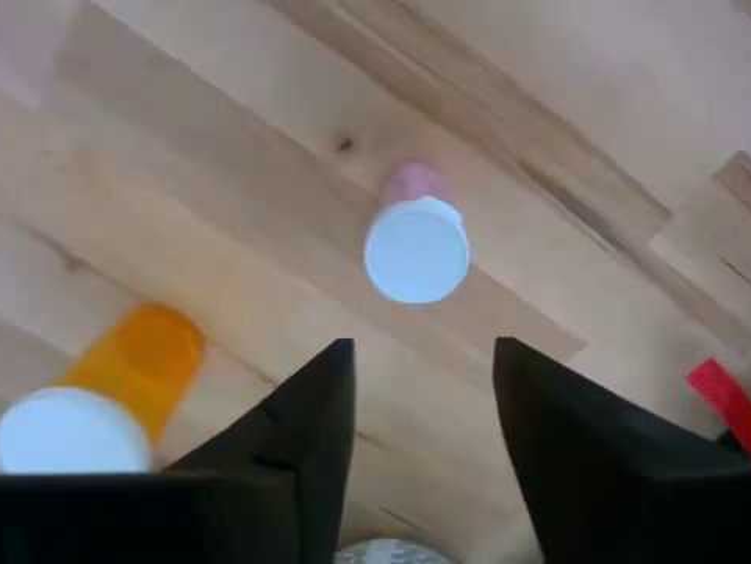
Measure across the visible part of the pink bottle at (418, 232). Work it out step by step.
Actual size ≈ 2.4 cm
Edges: (366, 232), (465, 232)
Apparent size = 465 − 366 = 99 px
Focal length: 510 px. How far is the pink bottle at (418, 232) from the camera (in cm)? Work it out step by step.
Depth = focal length × actual size / apparent size = 510 × 2.4 / 99 = 12.4 cm
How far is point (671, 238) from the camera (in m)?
0.186
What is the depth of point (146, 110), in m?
0.183
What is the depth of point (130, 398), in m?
0.160
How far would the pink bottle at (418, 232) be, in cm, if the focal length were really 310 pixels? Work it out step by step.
Depth = focal length × actual size / apparent size = 310 × 2.4 / 99 = 7.5 cm
